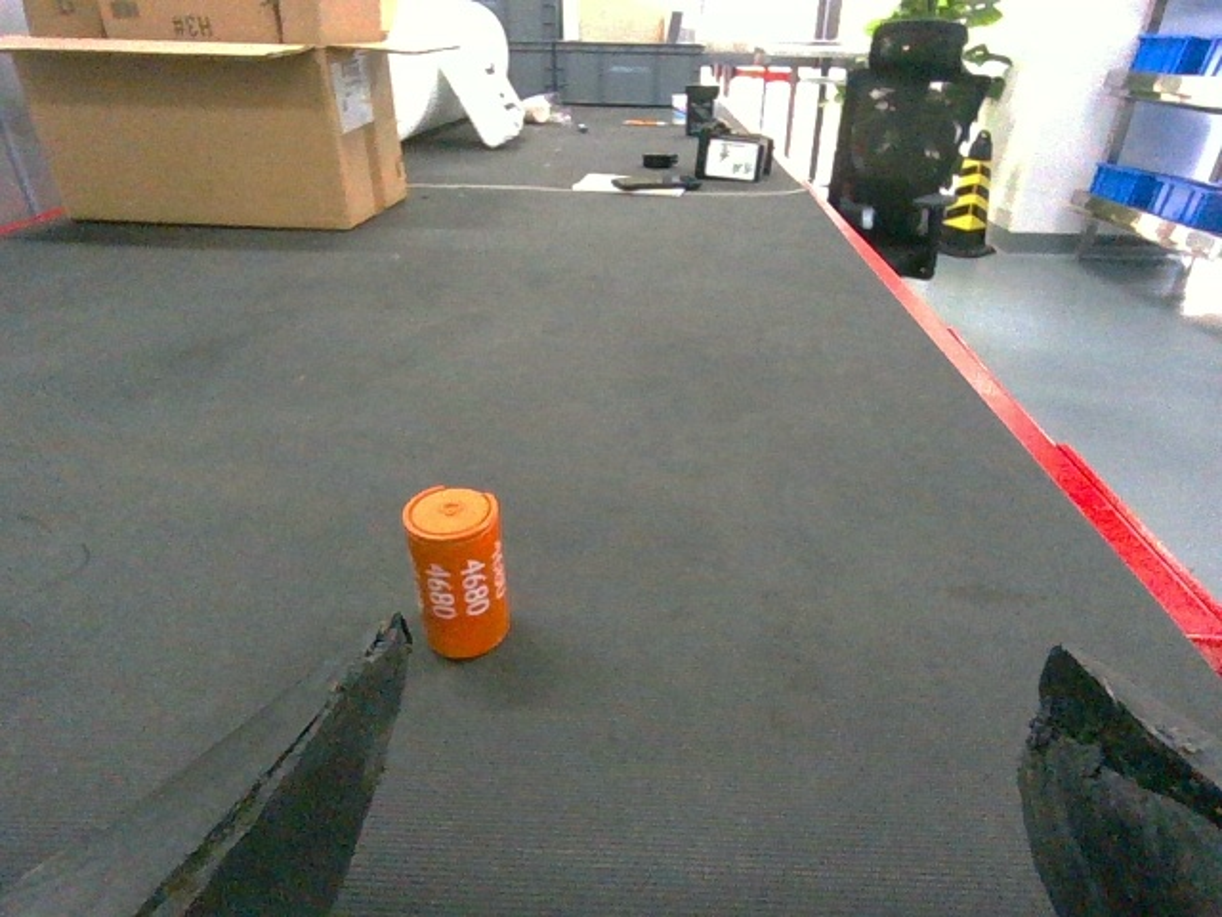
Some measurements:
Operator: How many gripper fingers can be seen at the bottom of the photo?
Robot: Two
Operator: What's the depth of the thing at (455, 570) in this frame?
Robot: about 14.7 inches
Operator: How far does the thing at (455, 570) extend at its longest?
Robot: about 3.6 inches
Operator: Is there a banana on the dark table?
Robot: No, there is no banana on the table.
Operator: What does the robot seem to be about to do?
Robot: Pick up an orange cylinder
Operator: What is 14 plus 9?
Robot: 23
